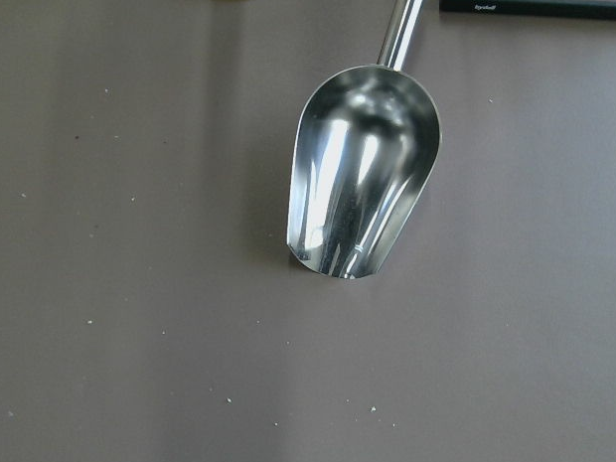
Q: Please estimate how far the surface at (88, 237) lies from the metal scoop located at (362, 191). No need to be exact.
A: 207 millimetres
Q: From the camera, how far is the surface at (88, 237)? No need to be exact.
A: 348 millimetres
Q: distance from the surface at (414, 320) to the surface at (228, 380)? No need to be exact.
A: 140 millimetres
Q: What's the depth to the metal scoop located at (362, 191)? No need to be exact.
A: 320 millimetres
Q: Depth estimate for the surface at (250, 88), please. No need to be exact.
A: 360 millimetres
